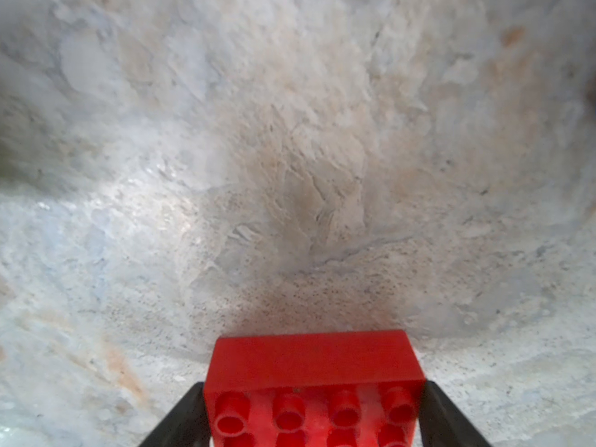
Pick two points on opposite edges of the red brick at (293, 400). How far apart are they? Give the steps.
Real size ≈ 6.1 cm
Opposite edges: (206, 405), (419, 395)
Apparent size = √((419 - 206)² + (405 - 395)²) = 213 px
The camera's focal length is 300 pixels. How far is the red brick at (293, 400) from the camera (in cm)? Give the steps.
Distance from the camera = focal length × real size / apparent size = 300 × 6.1 / 213 = 8.6 cm
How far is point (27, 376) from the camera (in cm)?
10.3
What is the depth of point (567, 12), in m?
0.070
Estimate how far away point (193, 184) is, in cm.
8.1
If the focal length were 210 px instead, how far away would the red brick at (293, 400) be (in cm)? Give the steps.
Distance from the camera = focal length × real size / apparent size = 210 × 6.1 / 213 = 6.0 cm
